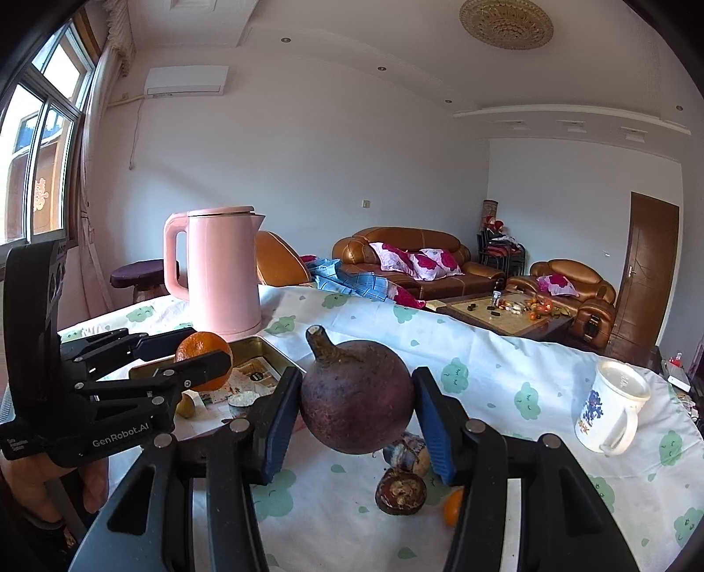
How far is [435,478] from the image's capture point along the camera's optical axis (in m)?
0.21

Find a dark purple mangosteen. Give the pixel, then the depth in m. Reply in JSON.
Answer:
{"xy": [357, 401], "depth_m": 0.090}

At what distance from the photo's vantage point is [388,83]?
2545 mm

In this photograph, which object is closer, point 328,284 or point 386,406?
point 386,406

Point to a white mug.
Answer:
(616, 414)

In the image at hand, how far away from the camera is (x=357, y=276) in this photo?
1.72 meters

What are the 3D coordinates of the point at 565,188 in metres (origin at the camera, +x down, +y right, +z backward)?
(-1.725, 3.157, -2.876)

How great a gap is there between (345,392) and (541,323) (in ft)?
6.37

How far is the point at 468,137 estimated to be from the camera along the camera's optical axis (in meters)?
3.50

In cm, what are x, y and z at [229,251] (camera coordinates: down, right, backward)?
(-8.3, -20.3, -39.7)

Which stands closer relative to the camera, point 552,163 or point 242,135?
point 242,135

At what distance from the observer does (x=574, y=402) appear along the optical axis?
283 mm

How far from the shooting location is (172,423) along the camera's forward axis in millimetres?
101

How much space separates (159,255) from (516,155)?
16.846 feet

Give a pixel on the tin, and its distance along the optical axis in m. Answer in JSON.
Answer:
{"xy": [260, 348], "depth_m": 0.369}

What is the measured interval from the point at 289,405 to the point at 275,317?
0.45 meters

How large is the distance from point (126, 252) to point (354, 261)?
222.3cm

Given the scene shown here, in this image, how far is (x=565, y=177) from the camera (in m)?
2.82

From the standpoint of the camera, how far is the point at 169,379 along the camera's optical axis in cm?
11.8

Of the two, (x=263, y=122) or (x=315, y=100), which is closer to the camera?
(x=263, y=122)
